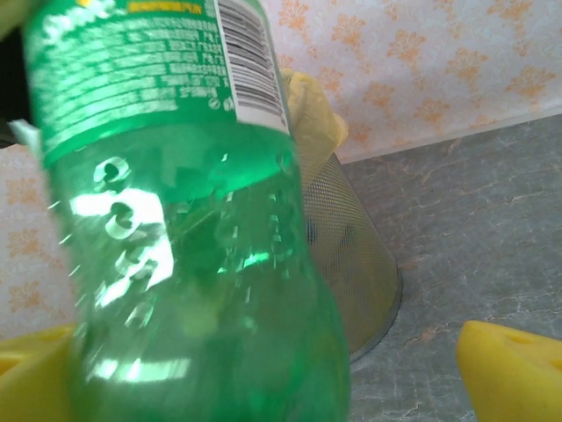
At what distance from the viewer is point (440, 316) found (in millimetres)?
390

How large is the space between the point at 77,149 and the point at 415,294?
0.429 metres

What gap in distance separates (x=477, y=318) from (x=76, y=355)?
394 millimetres

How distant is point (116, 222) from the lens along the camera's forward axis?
66 mm

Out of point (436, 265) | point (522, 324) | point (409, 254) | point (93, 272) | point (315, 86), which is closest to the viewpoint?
point (93, 272)

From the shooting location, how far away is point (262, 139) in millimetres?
78

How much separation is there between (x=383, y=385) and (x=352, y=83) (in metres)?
0.481

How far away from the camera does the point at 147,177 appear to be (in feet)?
0.214

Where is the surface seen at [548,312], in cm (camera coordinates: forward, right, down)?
(33.2, 25.8, 10.2)

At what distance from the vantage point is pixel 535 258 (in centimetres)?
37.2

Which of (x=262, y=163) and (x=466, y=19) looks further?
(x=466, y=19)

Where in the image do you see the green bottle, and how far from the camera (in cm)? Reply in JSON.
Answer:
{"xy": [176, 246], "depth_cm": 6.5}

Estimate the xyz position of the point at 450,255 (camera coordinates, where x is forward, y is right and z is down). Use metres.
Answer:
(0.432, 0.210, 0.060)

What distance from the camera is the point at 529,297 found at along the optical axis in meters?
0.349

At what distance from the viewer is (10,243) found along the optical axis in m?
0.596

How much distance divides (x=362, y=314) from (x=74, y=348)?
340mm

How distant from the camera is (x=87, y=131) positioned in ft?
0.212

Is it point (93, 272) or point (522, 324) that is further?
point (522, 324)
